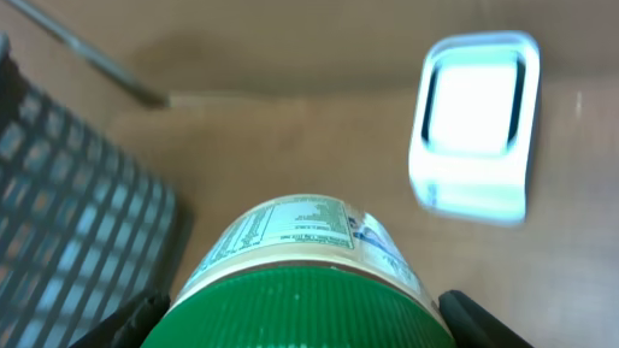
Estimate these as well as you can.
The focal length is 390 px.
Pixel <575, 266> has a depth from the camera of 28.2 centimeters.
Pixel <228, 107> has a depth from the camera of 61.8 centimeters.
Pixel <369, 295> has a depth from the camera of 7.1 centimeters.
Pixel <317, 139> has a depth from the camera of 48.2 centimeters.
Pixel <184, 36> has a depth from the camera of 52.6 centimeters.
